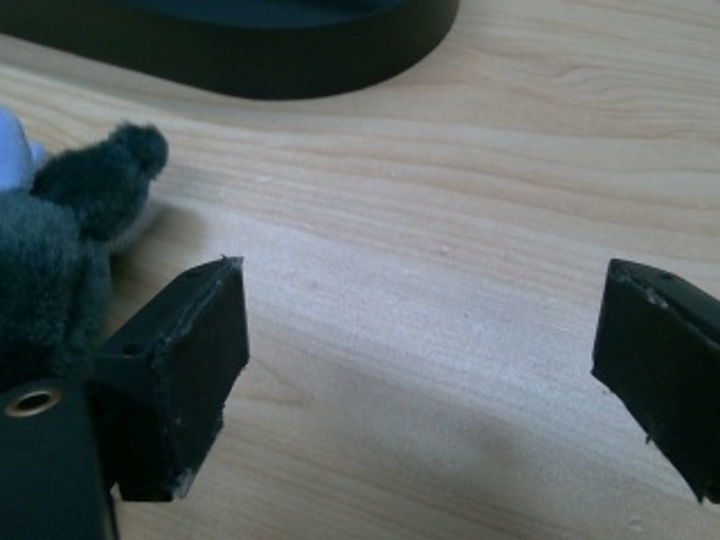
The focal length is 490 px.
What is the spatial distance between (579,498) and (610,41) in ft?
0.599

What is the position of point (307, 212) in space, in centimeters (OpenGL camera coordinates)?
(-1.7, 1.8, -15.8)

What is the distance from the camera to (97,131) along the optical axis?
17.5 cm

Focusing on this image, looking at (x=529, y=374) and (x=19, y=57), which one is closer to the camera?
(x=529, y=374)

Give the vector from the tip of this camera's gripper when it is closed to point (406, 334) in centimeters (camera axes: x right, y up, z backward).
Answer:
(-0.1, -1.2, -2.5)

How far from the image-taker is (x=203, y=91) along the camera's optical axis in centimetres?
18.5

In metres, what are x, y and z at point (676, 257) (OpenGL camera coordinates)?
(0.100, 0.004, -0.149)

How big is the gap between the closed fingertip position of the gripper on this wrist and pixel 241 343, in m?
0.041

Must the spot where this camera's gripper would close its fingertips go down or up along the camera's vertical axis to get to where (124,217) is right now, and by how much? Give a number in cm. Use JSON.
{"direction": "up", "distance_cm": 2.0}

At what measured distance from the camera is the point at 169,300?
0.081 m

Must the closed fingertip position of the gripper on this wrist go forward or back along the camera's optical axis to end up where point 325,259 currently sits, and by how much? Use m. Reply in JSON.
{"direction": "forward", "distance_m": 0.037}

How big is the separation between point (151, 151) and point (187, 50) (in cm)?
5.3

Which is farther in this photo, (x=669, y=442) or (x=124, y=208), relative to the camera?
(x=124, y=208)

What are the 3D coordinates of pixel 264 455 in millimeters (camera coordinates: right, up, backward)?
(-23, -46, -122)

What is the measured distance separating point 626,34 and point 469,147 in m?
0.101

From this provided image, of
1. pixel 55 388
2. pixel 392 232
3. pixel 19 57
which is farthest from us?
pixel 19 57

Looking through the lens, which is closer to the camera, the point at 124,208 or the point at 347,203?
the point at 124,208

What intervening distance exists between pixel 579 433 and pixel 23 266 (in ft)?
0.436

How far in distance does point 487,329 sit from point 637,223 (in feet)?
0.216

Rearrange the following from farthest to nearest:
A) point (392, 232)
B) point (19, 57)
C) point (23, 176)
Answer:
point (19, 57)
point (392, 232)
point (23, 176)

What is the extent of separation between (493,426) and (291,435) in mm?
52

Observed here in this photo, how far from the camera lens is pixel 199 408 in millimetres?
77

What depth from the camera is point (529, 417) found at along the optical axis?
0.126 m

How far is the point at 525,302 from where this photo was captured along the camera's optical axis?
0.142m

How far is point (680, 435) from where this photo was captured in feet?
0.239

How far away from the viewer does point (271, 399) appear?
129 millimetres

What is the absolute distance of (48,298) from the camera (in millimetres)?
101
